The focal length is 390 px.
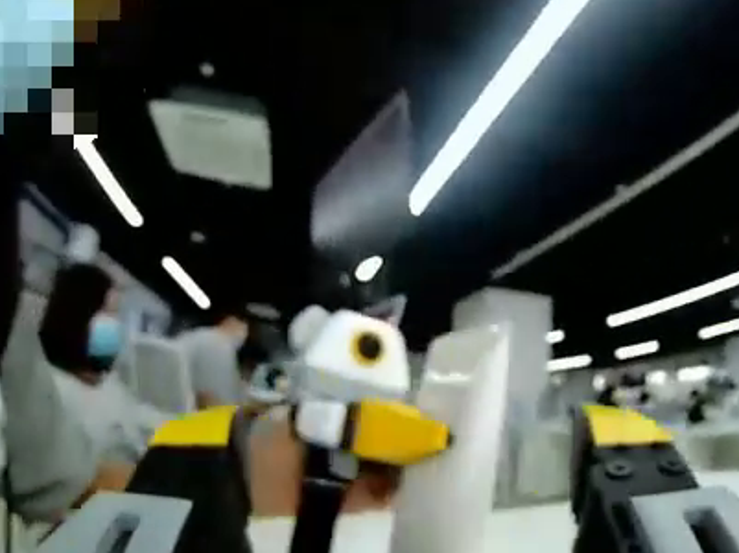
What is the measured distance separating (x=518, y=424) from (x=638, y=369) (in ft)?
7.215

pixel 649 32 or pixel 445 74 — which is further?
pixel 445 74

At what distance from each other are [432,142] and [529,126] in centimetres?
74.6

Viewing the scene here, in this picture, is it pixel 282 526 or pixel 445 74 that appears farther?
pixel 445 74

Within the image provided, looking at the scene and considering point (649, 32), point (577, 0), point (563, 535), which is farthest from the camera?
point (649, 32)

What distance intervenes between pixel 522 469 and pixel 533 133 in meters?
2.994

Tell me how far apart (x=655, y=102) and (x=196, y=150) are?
3366 mm

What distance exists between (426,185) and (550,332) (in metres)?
3.203

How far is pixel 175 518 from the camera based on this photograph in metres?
0.060

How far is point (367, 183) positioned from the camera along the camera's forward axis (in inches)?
39.98

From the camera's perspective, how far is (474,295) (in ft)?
17.162

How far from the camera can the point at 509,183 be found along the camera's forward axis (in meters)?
3.187

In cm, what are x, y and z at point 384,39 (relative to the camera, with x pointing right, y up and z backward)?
(5.6, 140.5, -203.6)

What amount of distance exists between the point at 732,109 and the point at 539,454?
329.1 centimetres

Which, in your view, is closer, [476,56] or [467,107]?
[476,56]

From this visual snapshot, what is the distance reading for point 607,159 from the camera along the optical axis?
256.6cm

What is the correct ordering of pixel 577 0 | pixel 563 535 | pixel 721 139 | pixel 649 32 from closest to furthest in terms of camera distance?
pixel 563 535 < pixel 577 0 < pixel 649 32 < pixel 721 139

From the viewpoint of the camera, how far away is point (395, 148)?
0.896 meters

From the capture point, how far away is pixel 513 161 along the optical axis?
292.5 cm

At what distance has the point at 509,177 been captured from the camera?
3.111 metres

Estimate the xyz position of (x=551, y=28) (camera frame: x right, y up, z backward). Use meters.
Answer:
(0.814, 1.134, -1.392)

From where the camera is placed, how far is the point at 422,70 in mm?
2204

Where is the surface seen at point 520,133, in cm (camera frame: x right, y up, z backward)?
(111.1, 105.8, -262.2)
